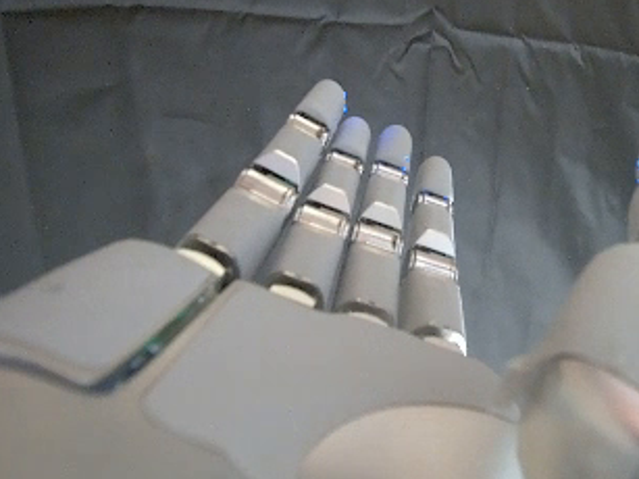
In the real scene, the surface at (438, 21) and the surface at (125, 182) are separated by 36 cm, point to point.
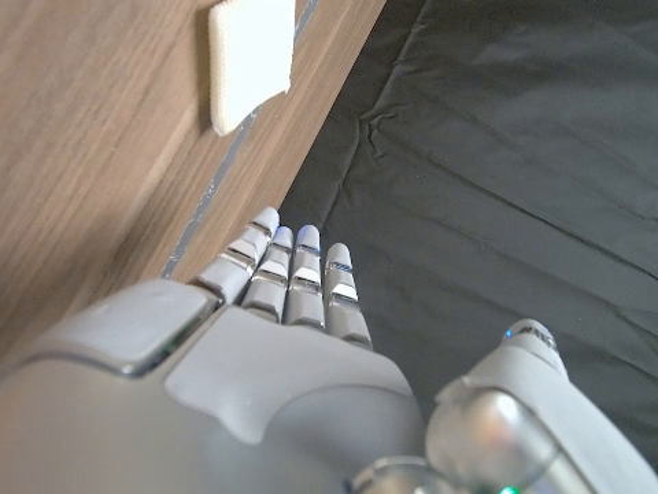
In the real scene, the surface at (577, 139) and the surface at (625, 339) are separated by 37 cm, point to point.
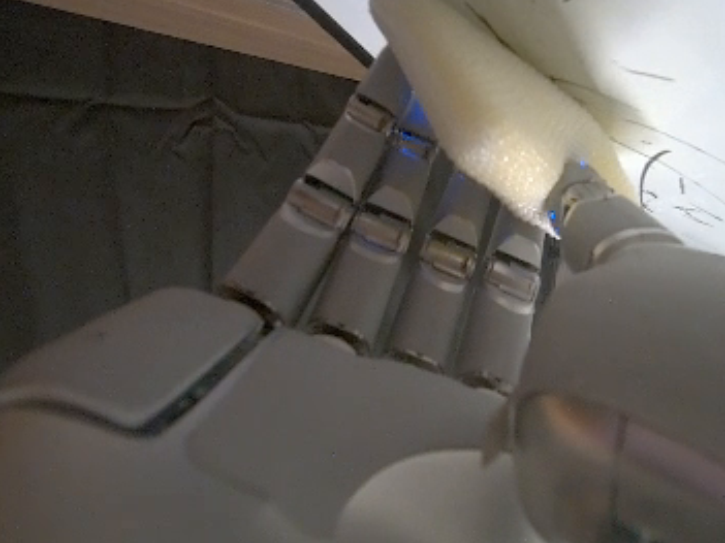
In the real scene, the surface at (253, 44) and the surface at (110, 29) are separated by 15 cm, point to point.
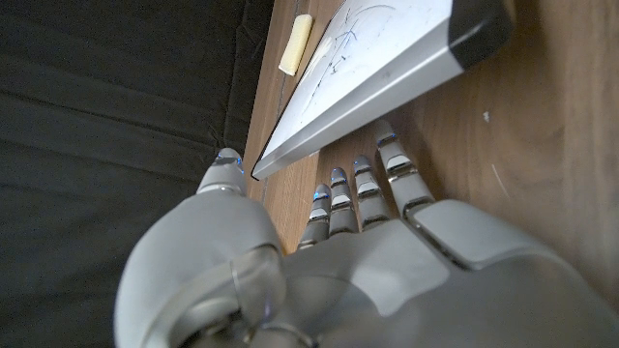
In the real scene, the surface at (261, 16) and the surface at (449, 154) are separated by 88 cm, point to point.
